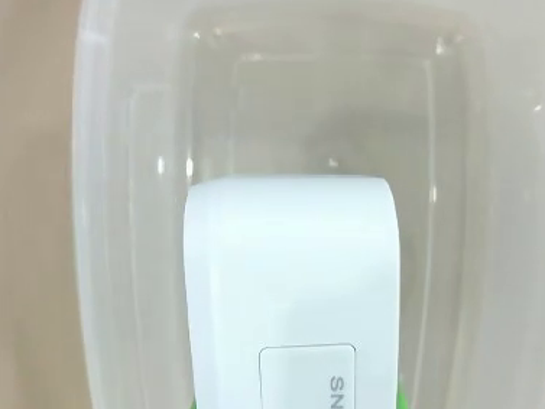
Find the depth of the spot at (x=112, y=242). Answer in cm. 22.3
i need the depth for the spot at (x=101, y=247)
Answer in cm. 21.6
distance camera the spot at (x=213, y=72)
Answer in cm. 29.5
